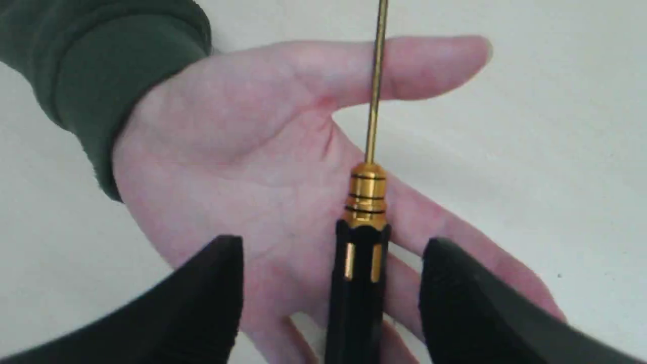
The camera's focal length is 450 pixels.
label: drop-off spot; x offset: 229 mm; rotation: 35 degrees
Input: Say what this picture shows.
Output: An open hand is behind a black and gold screwdriver-like tool, with two dark gripper fingers at the bottom of the view.
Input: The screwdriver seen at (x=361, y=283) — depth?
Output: 13.7 cm
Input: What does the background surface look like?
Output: It is a plain, pale off-white surface.
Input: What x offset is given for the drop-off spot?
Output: 229 mm
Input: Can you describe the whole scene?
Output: A person's open hand, with a dark green sleeve at the wrist, reaches in from the upper left over a pale surface. A tool with a black handle, a gold collar and a thin gold-coloured shaft stands upright in the view in front of the palm. Two blurry black gripper fingers are on either side of the tool's handle.
